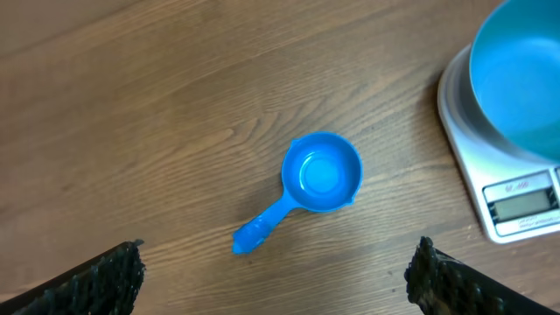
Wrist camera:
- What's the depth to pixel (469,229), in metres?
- 0.316 metres.
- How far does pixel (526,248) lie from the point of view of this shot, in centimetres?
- 30.4 centimetres.
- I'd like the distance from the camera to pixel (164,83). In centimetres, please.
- 41.7 centimetres.
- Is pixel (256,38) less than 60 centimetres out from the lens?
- Yes.
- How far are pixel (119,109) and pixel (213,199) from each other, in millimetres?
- 205 millimetres.
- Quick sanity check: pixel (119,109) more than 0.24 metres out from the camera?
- Yes.
